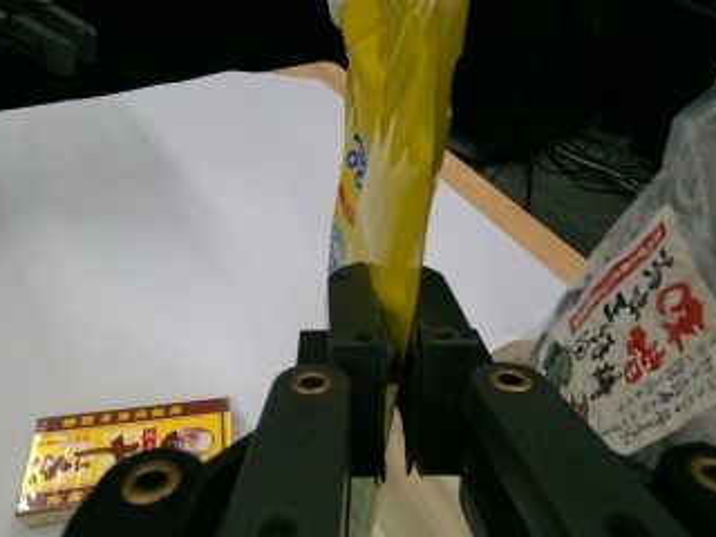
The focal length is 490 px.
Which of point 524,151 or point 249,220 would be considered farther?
point 524,151

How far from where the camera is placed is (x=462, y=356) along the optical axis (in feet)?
0.264

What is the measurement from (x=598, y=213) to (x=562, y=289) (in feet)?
4.691

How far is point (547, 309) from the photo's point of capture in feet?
1.502

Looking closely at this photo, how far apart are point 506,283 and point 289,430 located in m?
0.440

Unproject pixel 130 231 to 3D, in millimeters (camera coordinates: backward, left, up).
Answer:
(-449, 214, 35)

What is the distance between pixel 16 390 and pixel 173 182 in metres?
0.251

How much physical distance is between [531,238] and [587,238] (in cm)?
123.1

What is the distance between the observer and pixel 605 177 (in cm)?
189.7

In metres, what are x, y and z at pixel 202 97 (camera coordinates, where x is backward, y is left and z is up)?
(-0.625, 0.203, 0.223)

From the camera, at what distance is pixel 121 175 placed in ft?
1.640

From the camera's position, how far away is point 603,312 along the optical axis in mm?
258

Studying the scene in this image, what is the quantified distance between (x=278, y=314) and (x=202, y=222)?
134 millimetres

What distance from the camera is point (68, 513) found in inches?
10.71

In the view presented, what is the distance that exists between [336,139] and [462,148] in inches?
54.06

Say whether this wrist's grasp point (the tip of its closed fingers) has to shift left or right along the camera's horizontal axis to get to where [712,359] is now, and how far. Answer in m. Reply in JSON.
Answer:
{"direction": "right", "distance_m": 0.128}

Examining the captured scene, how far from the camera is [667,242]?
22.7cm

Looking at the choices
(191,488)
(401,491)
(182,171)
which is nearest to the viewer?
(191,488)

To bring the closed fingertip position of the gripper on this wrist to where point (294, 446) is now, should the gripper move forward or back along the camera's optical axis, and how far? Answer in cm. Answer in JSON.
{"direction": "back", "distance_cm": 5.4}

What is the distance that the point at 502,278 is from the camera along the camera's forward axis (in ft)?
1.571

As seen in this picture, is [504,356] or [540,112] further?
[540,112]

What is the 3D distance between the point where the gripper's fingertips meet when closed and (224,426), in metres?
0.241

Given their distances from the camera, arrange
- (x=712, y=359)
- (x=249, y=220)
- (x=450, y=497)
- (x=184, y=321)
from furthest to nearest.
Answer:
(x=249, y=220), (x=184, y=321), (x=450, y=497), (x=712, y=359)

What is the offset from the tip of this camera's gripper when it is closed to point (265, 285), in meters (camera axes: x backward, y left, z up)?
(-0.318, 0.088, -0.006)

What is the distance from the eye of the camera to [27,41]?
0.320 m

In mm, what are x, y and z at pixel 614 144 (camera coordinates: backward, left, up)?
(-2073, -1077, 523)
